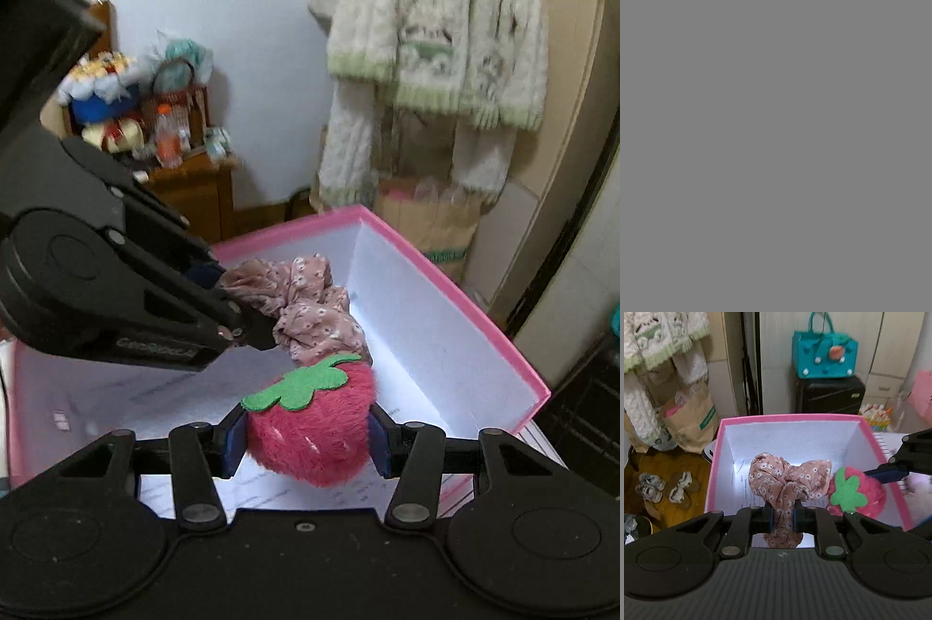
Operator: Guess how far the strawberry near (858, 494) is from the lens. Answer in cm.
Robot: 14
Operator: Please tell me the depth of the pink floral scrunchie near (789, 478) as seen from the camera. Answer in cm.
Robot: 16
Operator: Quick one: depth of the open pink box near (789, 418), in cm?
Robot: 23
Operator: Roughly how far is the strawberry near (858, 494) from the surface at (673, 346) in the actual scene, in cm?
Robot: 77
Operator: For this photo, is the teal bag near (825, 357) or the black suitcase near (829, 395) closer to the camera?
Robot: teal bag
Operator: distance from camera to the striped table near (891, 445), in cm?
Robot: 35
